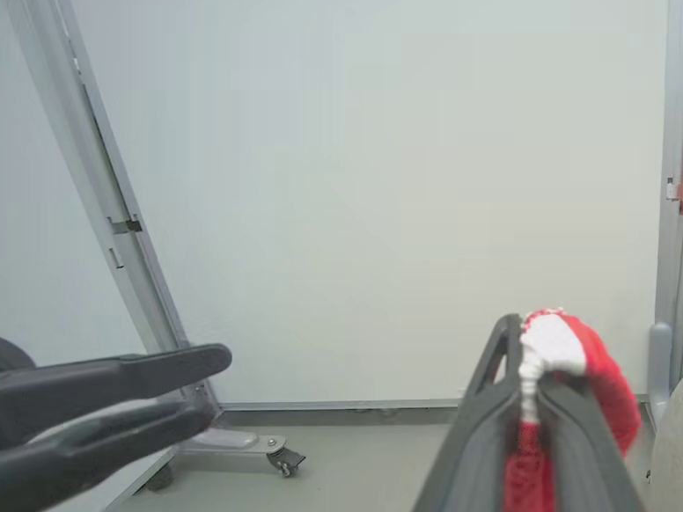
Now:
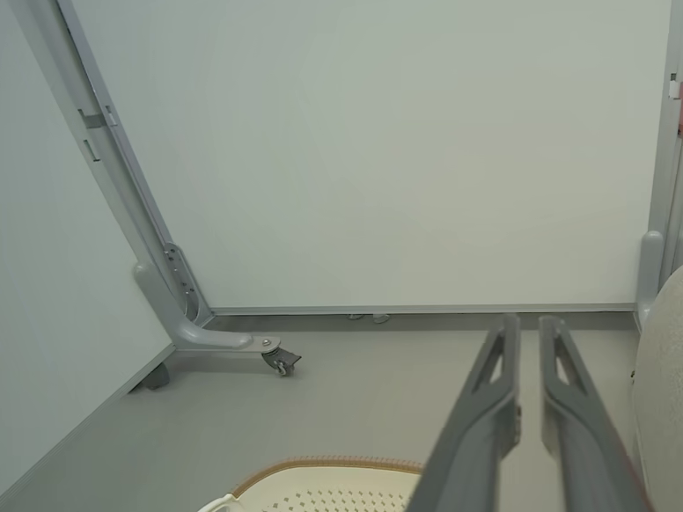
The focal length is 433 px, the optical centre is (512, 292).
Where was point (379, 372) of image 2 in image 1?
[385, 473]
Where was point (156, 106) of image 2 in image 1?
[180, 214]
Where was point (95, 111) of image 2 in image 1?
[124, 218]
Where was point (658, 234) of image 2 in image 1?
[666, 325]
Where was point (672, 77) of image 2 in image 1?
[669, 180]
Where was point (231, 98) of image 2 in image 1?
[251, 207]
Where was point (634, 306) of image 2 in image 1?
[646, 397]
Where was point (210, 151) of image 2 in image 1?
[229, 255]
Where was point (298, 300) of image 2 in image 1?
[306, 395]
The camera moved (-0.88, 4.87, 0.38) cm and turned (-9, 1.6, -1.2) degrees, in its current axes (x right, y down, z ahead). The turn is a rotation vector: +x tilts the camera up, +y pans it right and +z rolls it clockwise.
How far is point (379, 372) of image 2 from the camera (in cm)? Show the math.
Match in image 1: (385, 473)
Lens distortion: small
Corrected for the turn = (385, 473) rotated by (9, -1.6, 1.2) degrees = (376, 396)
Shift in y = 396 - 372 = 24 px
Pixels from centre = 396 - 292 = 104 px
Depth = (focal length * move down - pixels from centre * move ahead) / shift = (433 * 4.87 - 104 * 0.38) / 24 = (2108.71 - 39.52) / 24 = 2069.19 / 24 = 86.2 cm
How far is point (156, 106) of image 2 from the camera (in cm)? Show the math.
Match in image 1: (180, 214)
Lens distortion: too large to triangulate
Depth by eye: about 72.9 cm
